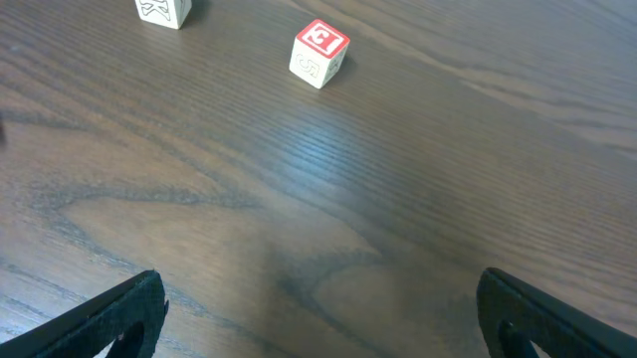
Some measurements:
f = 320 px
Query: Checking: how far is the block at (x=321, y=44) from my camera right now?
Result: Close to 22.1 centimeters.
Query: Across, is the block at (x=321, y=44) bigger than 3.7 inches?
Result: no
